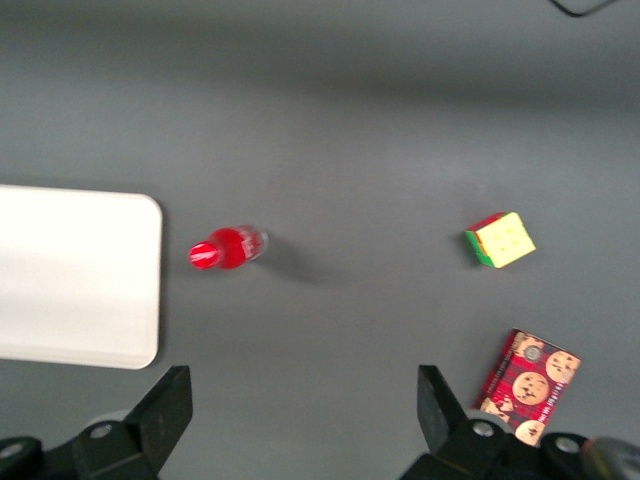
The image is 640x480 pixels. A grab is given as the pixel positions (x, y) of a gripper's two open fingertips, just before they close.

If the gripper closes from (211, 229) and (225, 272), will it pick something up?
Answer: Yes

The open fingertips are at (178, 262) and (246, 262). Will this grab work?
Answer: Yes

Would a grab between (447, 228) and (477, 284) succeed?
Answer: No

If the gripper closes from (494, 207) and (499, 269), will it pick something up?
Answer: Yes

